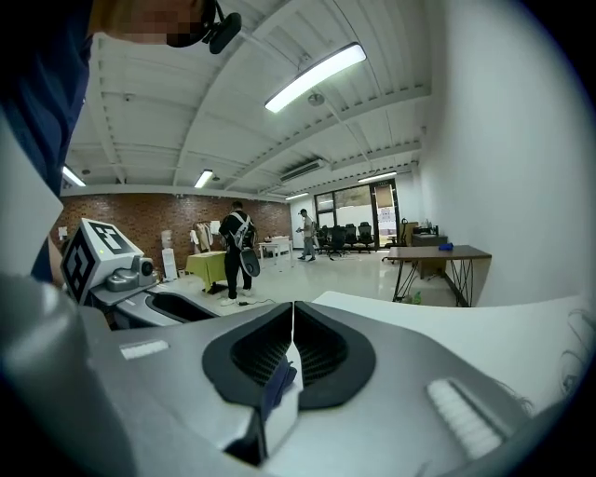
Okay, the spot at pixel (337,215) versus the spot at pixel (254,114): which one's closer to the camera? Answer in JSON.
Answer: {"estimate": "spot at pixel (254,114)"}
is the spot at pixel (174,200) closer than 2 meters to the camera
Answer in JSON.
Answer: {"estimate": false}
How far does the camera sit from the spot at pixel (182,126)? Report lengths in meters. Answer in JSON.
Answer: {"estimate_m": 1.59}
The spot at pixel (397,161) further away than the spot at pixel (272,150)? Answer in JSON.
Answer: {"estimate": true}
